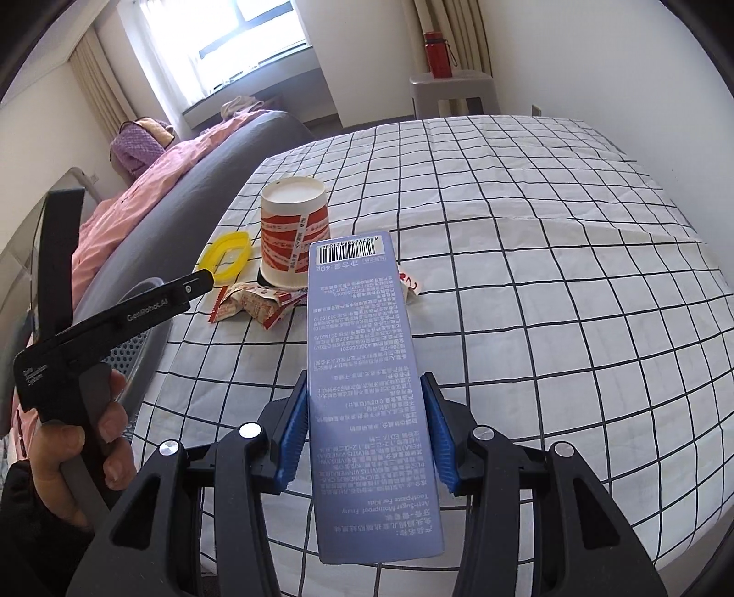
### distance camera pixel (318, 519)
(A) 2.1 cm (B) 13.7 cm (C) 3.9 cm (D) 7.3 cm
D

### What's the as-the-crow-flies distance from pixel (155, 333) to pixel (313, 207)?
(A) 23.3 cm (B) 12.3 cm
A

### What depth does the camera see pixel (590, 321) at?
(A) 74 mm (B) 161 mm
B

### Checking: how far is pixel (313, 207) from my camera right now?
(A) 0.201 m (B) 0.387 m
A

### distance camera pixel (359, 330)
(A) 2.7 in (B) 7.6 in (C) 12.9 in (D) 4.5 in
D

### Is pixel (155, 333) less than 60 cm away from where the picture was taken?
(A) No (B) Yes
B

